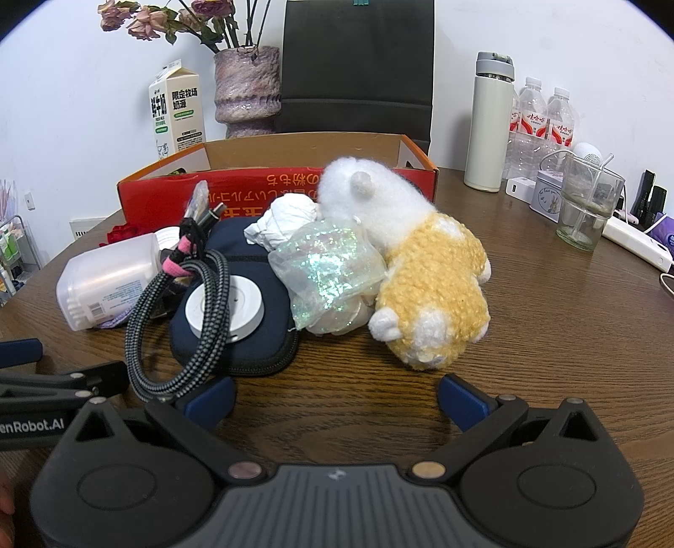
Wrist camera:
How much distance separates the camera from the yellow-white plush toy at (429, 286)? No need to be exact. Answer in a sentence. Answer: Seen from the camera, the yellow-white plush toy at (429, 286) lies at a depth of 13 cm.
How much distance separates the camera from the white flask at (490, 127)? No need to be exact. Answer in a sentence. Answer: Seen from the camera, the white flask at (490, 127) lies at a depth of 37 cm.
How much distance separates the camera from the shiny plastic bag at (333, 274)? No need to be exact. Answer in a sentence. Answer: Seen from the camera, the shiny plastic bag at (333, 274) lies at a depth of 14 cm.
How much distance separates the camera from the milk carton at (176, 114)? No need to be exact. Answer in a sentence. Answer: Seen from the camera, the milk carton at (176, 114) lies at a depth of 40 cm.
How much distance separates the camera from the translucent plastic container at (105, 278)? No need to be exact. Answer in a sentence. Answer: Seen from the camera, the translucent plastic container at (105, 278) lies at a depth of 17 cm.
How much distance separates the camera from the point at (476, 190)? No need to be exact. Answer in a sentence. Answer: Seen from the camera, the point at (476, 190) lies at a depth of 43 cm.
